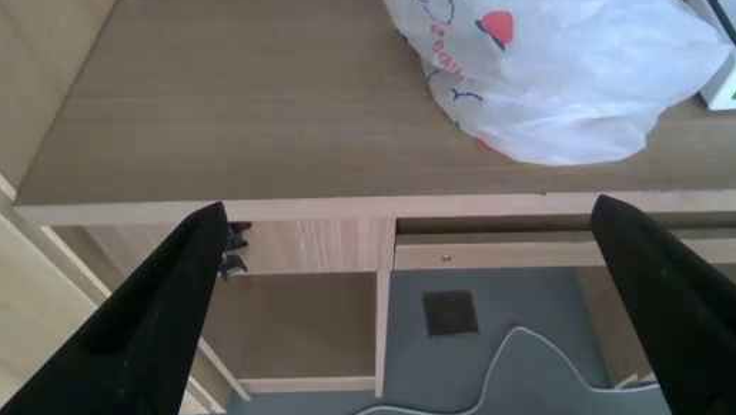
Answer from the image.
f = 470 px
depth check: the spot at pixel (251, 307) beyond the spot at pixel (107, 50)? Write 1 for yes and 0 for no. 1
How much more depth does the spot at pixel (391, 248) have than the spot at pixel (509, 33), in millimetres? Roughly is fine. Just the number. 121
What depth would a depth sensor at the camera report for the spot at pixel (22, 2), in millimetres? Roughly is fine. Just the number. 400
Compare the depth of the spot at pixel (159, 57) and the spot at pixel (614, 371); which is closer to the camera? spot at pixel (159, 57)
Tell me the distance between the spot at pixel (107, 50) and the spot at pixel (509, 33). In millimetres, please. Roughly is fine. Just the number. 399
